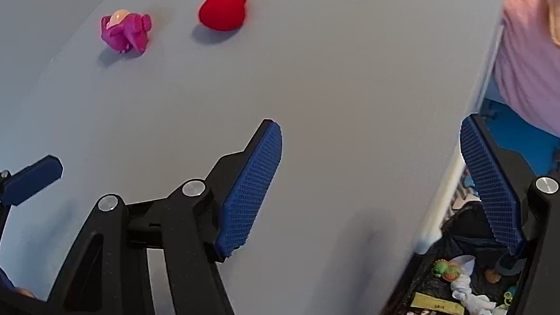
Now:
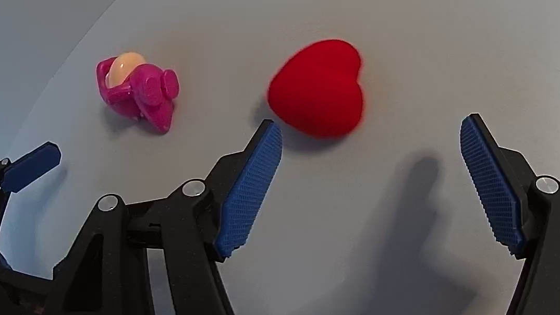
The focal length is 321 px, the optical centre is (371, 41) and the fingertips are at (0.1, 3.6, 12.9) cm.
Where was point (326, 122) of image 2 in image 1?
[225, 21]
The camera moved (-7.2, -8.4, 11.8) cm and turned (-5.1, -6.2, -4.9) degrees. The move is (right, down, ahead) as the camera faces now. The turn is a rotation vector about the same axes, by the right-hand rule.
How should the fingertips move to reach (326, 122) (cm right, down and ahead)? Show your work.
In image 1: (225, 21)
Lens distortion: noticeable, but triangulation still works here
Corrected for the turn = (225, 21) rotated by (5.1, 6.2, 4.9) degrees = (267, -17)
Shift in y = -17 - 122 = -139 px
Pixels from centre = -17 - 41 = -58 px
Depth = (focal length * move down - pixels from centre * move ahead) / shift = (321 * (-8.4) - (-58) * 11.8) / (-139) = (-2696.4 - (-684.4)) / (-139) = -2012 / (-139) = 14.5 cm
Right of the camera ~ -2.1 cm
Down from the camera ~ 3.8 cm
From the fingertips = (right, down, depth) - fingertips = (-2.1, 3.8, 14.5) - (0.1, 3.6, 12.9) = (-2.2, 0.2, 1.6) cm
Between the fingers? maybe
